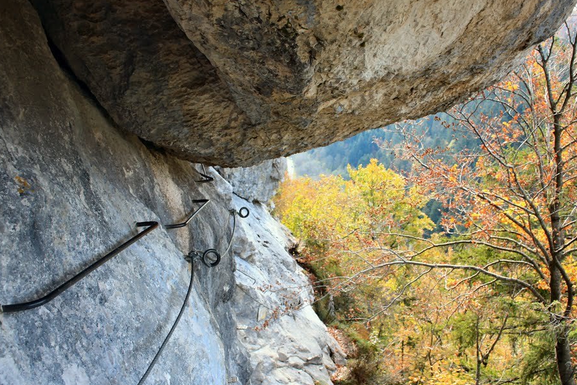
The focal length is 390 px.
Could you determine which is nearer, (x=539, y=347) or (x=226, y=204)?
(x=226, y=204)

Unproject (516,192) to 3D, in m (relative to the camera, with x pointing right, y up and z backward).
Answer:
(4.15, 0.00, -6.99)

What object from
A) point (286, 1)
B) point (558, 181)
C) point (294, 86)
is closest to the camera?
point (286, 1)

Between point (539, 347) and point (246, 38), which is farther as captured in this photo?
point (539, 347)

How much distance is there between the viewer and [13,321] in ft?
5.53

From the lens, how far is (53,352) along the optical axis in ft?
5.88

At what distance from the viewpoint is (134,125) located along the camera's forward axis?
125 inches

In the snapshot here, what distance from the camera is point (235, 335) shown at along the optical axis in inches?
197

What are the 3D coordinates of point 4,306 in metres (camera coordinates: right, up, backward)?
(-1.23, -0.49, -1.68)

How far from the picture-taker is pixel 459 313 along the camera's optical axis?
27.2 ft

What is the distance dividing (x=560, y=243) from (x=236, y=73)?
278 inches

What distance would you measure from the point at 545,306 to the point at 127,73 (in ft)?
22.3

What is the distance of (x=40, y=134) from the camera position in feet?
7.42

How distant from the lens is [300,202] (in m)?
19.4

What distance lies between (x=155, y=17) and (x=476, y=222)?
24.6ft

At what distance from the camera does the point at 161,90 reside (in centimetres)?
296

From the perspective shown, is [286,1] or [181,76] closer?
[286,1]

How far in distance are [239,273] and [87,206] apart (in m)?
6.89

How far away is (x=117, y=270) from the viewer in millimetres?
2419

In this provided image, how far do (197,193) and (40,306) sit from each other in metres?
2.53

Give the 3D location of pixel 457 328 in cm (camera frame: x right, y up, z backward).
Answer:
(371, -299, -841)

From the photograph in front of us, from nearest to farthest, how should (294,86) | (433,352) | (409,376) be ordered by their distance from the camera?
(294,86), (409,376), (433,352)

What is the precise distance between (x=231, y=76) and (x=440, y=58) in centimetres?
144
